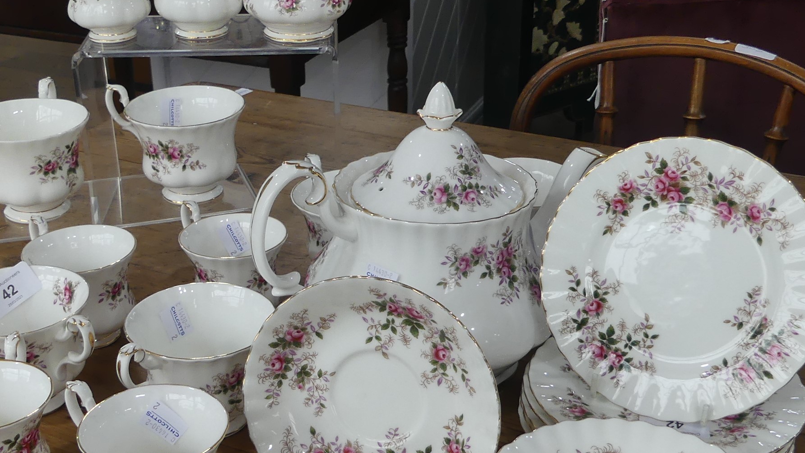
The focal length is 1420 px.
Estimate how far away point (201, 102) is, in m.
1.031
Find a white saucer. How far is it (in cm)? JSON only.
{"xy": [370, 406], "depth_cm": 75.2}
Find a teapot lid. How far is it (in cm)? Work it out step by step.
Position in the image: (437, 173)
Edge pixels: (360, 175), (519, 185)
Size in pixels = sqrt((519 - 360)**2 + (185 - 175)**2) = 159 px
Actual size ~ 8.7 cm
Depth = focal length * actual size / size in pixels = 1420 * 8.7 / 159 = 77.7 cm
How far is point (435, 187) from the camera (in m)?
0.764
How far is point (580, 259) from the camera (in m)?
0.793
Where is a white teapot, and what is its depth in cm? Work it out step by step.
Position in the image: (432, 227)
Edge pixels: (271, 175), (538, 262)
Size in pixels = sqrt((538 - 271)**2 + (262 - 175)**2) = 281 px
Actual size ~ 15.3 cm
Depth = focal length * actual size / size in pixels = 1420 * 15.3 / 281 = 77.3 cm
